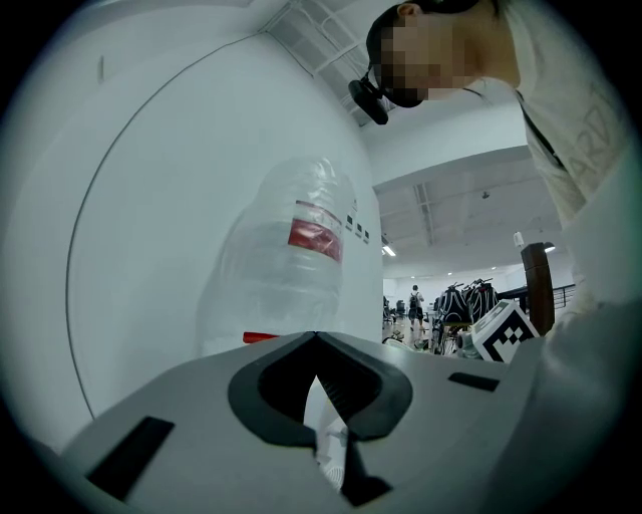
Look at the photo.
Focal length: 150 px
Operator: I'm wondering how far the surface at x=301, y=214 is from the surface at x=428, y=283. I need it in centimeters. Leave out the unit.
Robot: 703
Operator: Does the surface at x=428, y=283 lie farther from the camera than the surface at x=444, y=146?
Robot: yes
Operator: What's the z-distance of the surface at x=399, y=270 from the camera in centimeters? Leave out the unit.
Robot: 598
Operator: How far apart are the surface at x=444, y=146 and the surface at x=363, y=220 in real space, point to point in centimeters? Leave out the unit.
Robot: 125
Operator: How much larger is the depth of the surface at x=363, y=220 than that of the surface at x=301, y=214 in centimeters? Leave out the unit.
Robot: 89
